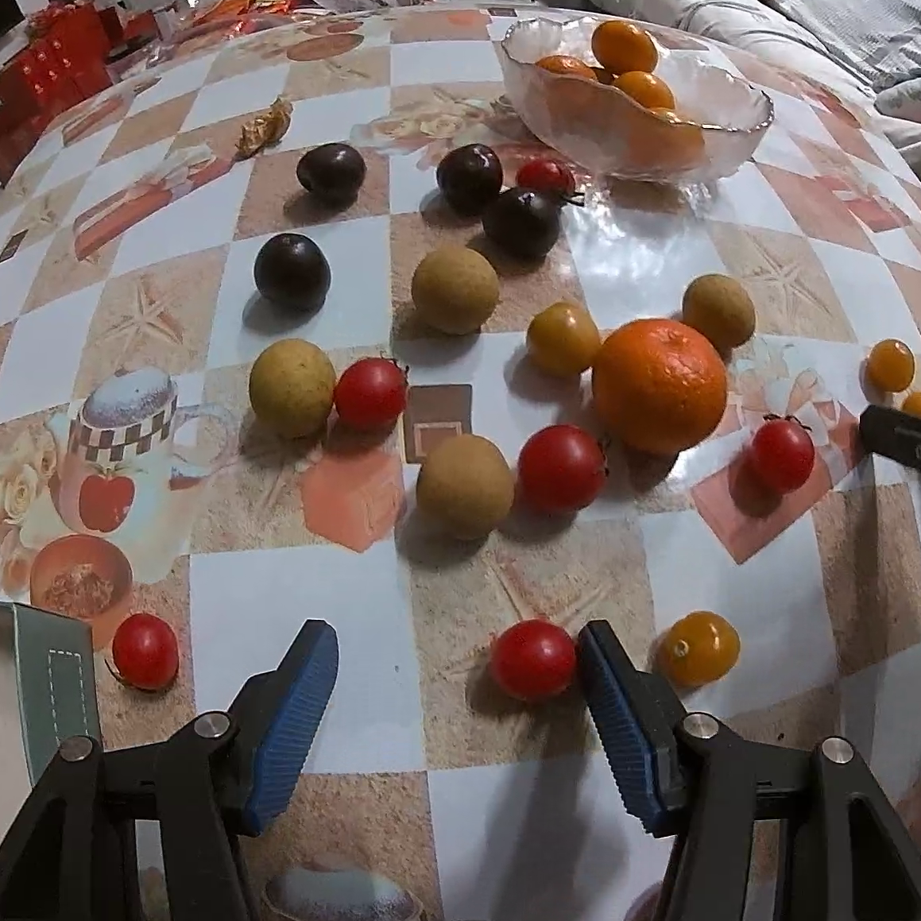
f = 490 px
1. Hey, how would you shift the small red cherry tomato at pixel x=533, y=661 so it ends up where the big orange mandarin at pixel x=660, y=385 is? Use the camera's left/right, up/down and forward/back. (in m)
0.033 to the right; 0.065 up; 0.005 forward
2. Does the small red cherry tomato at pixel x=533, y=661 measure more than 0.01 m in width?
Yes.
